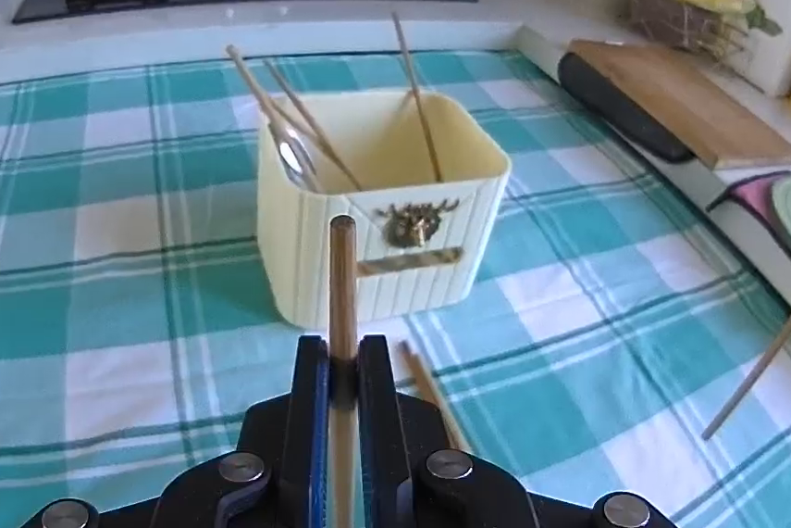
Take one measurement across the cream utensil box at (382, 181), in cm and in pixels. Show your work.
Actual size ≈ 17.9 cm
Opposite edges: (377, 91), (391, 316)
Size in pixels = √((391 − 377)² + (316 − 91)²) = 225 px
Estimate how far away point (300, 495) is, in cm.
7.1
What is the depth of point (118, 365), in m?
0.370
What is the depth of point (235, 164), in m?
0.574
